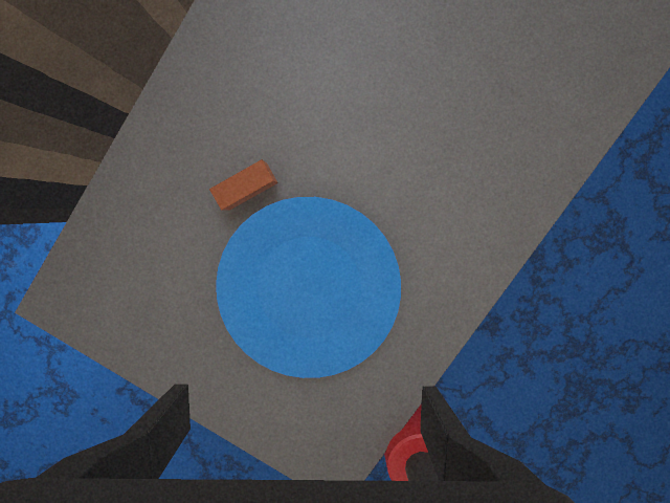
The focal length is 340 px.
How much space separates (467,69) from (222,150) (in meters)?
0.31

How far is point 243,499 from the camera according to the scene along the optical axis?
5.8cm

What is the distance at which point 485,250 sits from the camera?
431mm

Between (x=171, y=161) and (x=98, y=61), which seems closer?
(x=171, y=161)

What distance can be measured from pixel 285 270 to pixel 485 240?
25.8 centimetres

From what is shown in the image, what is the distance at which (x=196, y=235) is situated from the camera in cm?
42.7

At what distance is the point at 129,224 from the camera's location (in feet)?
1.40

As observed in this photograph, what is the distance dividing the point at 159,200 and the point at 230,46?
0.20 m

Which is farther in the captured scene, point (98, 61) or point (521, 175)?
point (98, 61)

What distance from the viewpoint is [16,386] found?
44.82 inches

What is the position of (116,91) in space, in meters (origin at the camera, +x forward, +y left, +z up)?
(0.660, 0.427, 0.312)

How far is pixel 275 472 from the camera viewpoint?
3.872ft

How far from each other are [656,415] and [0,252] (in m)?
2.26

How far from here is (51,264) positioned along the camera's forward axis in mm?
431

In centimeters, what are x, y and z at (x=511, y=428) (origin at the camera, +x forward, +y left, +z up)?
(116.5, -60.9, -60.9)

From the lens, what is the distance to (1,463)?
46.11 inches

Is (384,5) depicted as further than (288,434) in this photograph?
No
